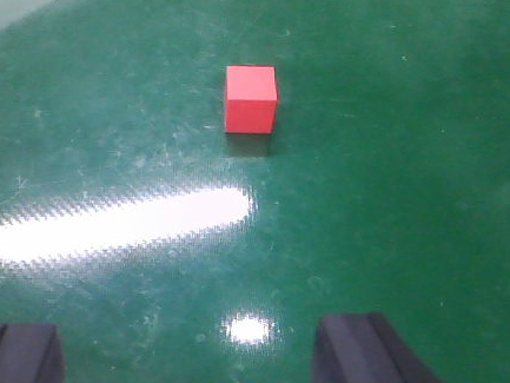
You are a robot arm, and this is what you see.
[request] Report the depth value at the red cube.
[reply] 16 in.
